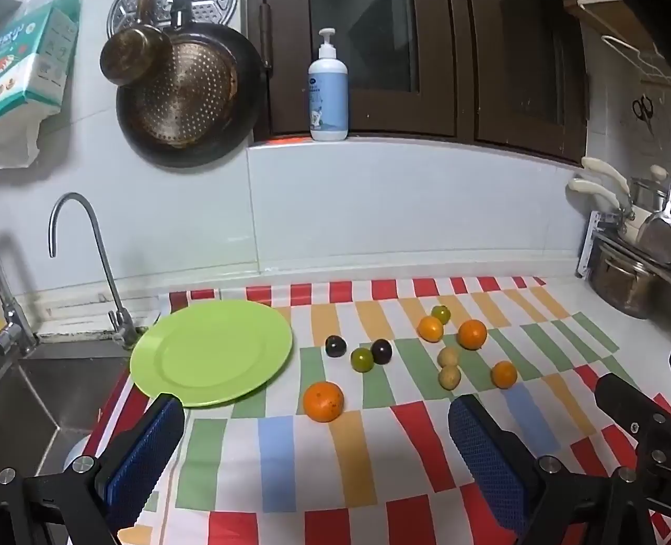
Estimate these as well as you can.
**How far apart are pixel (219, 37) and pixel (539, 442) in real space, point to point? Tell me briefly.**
From pixel (219, 37) to pixel (539, 442) it is 61.9 cm.

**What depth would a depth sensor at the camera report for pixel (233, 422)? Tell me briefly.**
Judging by eye, pixel (233, 422) is 29.3 cm from the camera.

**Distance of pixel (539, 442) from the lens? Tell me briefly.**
Measured from the camera, pixel (539, 442) is 25.0 cm away.

